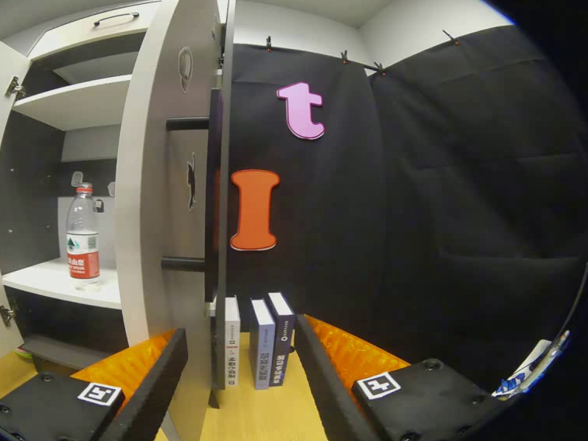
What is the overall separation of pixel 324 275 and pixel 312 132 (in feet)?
1.976

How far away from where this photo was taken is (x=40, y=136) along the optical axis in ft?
1.098

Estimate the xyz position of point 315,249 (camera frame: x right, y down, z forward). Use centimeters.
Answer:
(8.1, 11.8, 89.0)

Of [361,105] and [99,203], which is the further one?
[361,105]

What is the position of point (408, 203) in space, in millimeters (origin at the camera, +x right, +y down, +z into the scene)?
(443, -69, 881)

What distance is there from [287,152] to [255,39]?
68.6cm

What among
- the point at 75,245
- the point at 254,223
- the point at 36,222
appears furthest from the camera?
the point at 254,223

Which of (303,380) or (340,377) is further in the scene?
(303,380)

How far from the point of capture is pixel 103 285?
359 mm

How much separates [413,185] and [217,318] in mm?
835

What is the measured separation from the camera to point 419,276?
2.671ft

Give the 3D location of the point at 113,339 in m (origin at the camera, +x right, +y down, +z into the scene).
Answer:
(-0.420, 0.346, 0.425)

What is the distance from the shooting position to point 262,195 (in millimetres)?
820

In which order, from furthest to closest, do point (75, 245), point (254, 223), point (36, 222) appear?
point (254, 223), point (36, 222), point (75, 245)

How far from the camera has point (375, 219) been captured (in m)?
0.946

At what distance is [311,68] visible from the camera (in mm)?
908

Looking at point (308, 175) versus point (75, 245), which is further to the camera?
point (308, 175)

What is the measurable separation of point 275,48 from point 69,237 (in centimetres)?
113.2

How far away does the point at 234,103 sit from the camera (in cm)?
80.5

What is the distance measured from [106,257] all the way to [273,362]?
543 mm

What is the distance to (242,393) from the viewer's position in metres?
0.489

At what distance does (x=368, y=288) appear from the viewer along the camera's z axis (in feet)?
3.103

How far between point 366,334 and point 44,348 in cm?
113.7
